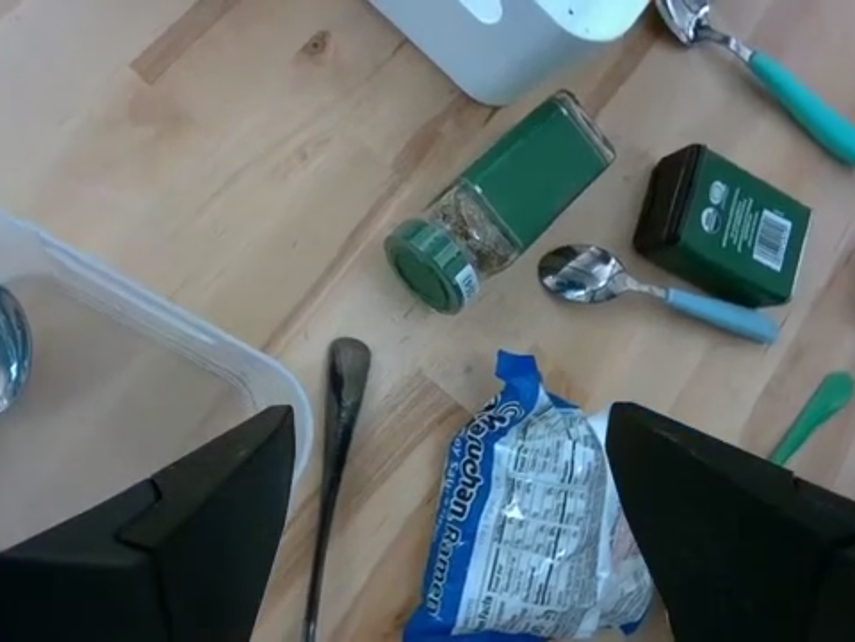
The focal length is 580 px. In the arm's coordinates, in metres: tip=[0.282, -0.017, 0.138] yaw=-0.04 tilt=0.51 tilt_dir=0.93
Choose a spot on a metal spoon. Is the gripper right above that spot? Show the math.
Metal spoon: at (350, 355)
Where the gripper would land: (320, 393)
Offset right in the image ≈ 0.013 m
Offset up in the image ≈ 0.017 m
Image right, in the arm's axes = (cos(yaw), sin(yaw)) = (cos(-0.04), sin(-0.04)) = (0.999, -0.040)
Image up, in the arm's axes = (-sin(yaw), cos(yaw)) = (0.040, 0.999)
Move = offset right × image right + offset up × image up = 0.013 × (0.999, -0.040) + 0.017 × (0.040, 0.999) = (0.014, 0.016) m
New position = tip + move = (0.282, -0.017) + (0.014, 0.016) = (0.296, -0.001) m
Distance to move = √(0.014² + 0.016²) = 0.021 m
Lined up (within 0.02 m)? 0.021 ≥ 0.02, so no
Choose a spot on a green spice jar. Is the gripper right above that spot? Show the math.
Green spice jar: at (492, 213)
Where the gripper would land: (320, 393)
Offset right in the image ≈ 0.064 m
Offset up in the image ≈ 0.075 m
Image right, in the arm's axes = (cos(yaw), sin(yaw)) = (cos(-0.04), sin(-0.04)) = (0.999, -0.040)
Image up, in the arm's axes = (-sin(yaw), cos(yaw)) = (0.040, 0.999)
Move = offset right × image right + offset up × image up = 0.064 × (0.999, -0.040) + 0.075 × (0.040, 0.999) = (0.067, 0.072) m
New position = tip + move = (0.282, -0.017) + (0.067, 0.072) = (0.349, 0.055) m
Distance to move = √(0.067² + 0.072²) = 0.098 m
Lined up (within 0.02 m)? 0.098 ≥ 0.02, so no
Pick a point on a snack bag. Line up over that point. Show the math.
Snack bag: at (535, 576)
Where the gripper would land: (320, 393)
Offset right in the image ≈ 0.080 m
Offset up in the image ≈ -0.073 m
Image right, in the arm's axes = (cos(yaw), sin(yaw)) = (cos(-0.04), sin(-0.04)) = (0.999, -0.040)
Image up, in the arm's axes = (-sin(yaw), cos(yaw)) = (0.040, 0.999)
Move = offset right × image right + offset up × image up = 0.080 × (0.999, -0.040) + (-0.073) × (0.040, 0.999) = (0.077, -0.076) m
New position = tip + move = (0.282, -0.017) + (0.077, -0.076) = (0.359, -0.093) m
Distance to move = √(0.077² + (-0.076)²) = 0.108 m
Lined up to begin with (within 0.02 m)? 0.108 ≥ 0.02, so no
